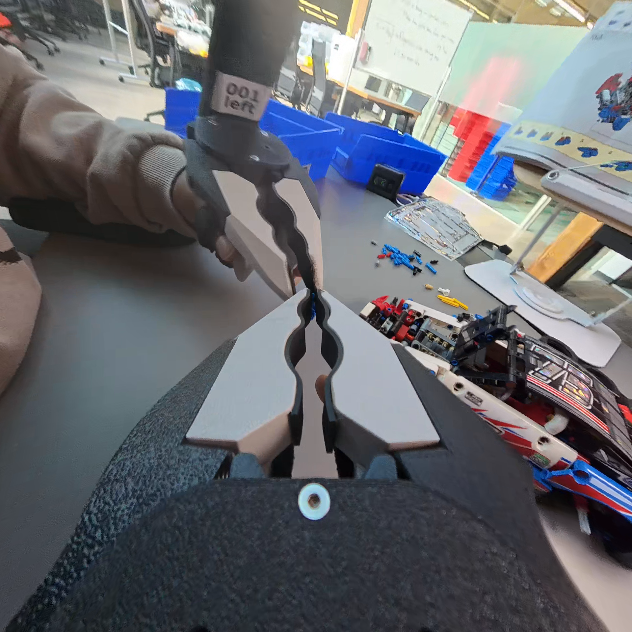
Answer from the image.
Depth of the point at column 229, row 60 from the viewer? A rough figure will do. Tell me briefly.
Close to 17cm.
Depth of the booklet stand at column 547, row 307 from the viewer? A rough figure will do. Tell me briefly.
Close to 42cm.
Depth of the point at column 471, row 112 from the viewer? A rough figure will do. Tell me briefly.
Close to 423cm.
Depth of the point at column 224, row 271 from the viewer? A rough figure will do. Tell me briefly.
Close to 31cm.
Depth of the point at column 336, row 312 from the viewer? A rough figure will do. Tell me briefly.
Close to 11cm.
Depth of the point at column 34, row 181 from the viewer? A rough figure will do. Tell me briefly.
Close to 26cm.
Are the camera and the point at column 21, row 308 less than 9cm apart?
no
